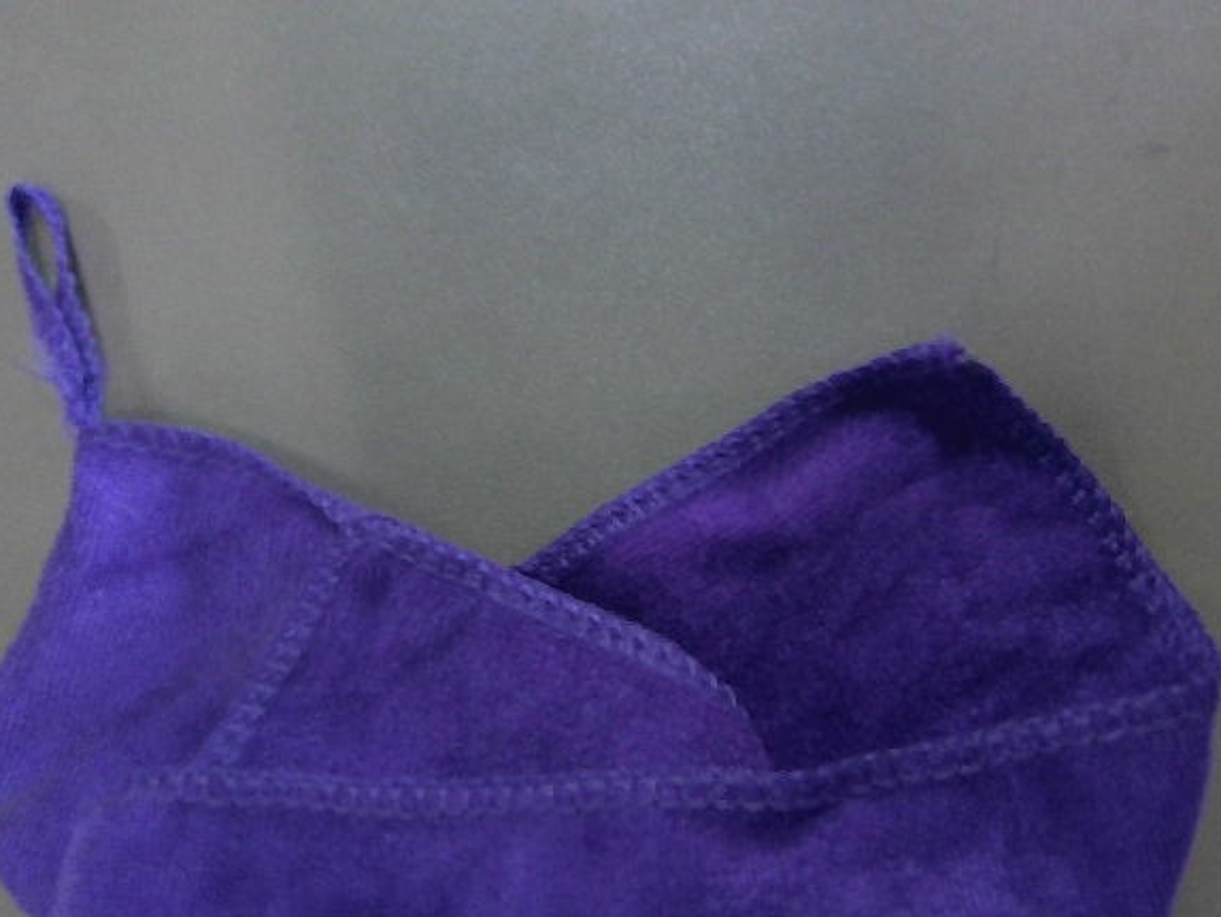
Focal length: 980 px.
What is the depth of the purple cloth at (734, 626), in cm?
16.7
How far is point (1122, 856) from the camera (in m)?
0.156
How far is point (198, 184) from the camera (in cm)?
18.2
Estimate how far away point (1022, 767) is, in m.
0.157
